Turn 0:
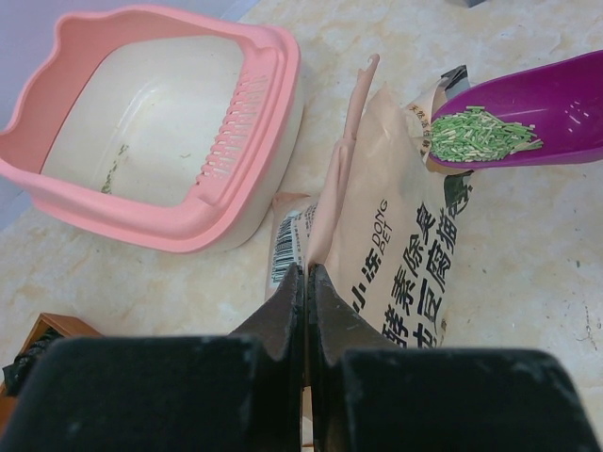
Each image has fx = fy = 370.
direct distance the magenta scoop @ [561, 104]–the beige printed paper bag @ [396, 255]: 5.7 in.
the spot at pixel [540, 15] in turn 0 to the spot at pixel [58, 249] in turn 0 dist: 27.3 in.
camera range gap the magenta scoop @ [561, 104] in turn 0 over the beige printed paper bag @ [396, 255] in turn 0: 1.3 in.
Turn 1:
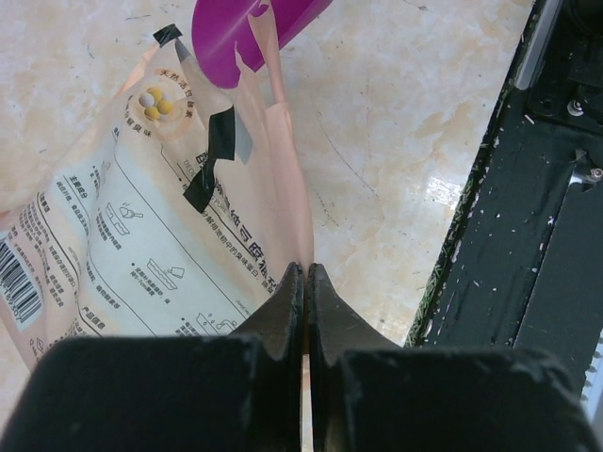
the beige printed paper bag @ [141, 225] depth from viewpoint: 9.0 in.
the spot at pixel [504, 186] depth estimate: 11.3 in.
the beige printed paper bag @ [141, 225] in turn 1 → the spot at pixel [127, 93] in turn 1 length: 3.5 in.
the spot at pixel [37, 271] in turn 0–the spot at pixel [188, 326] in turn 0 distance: 12.3 in.
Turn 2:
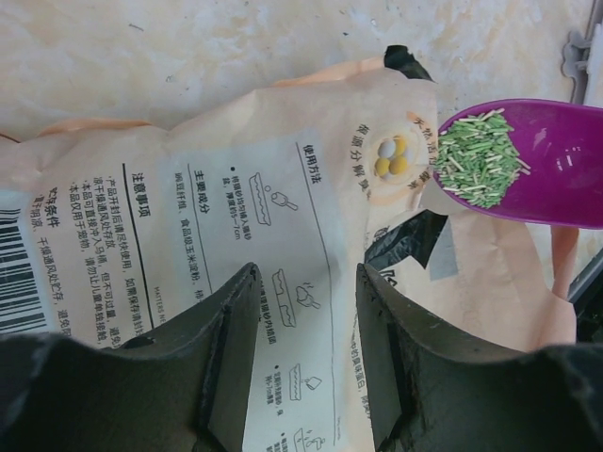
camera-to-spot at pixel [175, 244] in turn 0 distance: 14.0 in.
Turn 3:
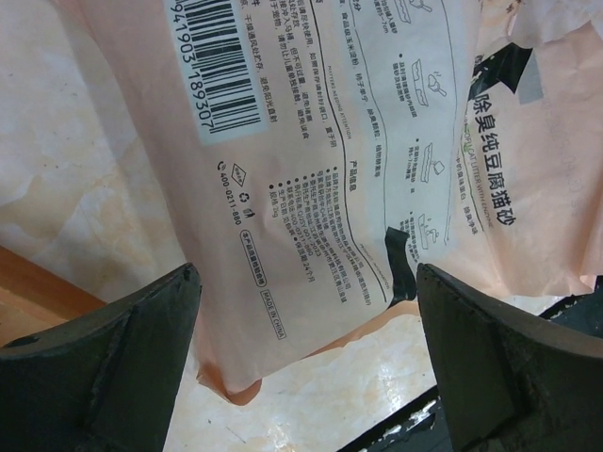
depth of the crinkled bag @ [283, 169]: 6.8 in.
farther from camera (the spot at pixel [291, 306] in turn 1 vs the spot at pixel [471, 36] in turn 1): The spot at pixel [471, 36] in turn 1.
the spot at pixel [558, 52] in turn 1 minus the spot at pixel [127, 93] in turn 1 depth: 2.0 in.
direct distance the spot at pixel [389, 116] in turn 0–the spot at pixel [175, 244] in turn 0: 9.9 in.
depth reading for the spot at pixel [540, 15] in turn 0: 15.1 in.
